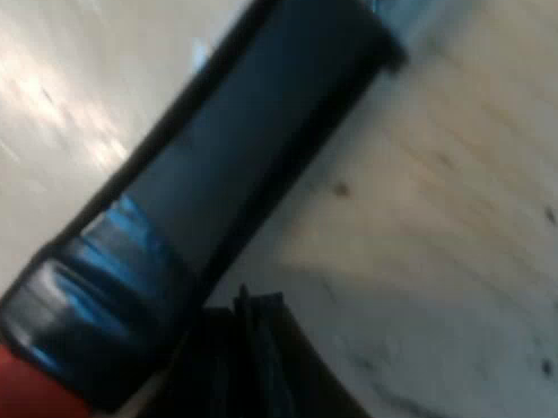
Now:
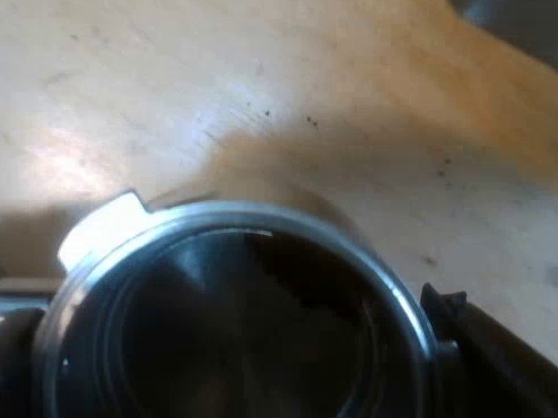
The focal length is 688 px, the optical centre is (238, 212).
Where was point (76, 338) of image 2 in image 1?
out of view
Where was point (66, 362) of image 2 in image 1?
out of view
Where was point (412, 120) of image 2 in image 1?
out of view
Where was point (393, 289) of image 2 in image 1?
out of view
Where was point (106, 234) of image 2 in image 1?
out of view
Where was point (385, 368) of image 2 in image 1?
out of view
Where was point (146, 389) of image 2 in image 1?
out of view
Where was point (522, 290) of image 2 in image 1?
out of view
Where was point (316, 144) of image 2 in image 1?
out of view
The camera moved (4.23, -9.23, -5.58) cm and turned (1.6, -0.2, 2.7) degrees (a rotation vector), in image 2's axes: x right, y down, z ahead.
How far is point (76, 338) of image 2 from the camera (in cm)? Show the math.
Same point in image 1: out of view, so can't triangulate
Depth by eye: about 10.0 cm
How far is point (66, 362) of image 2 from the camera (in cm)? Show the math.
Same point in image 1: out of view, so can't triangulate
Depth by eye: about 9.8 cm
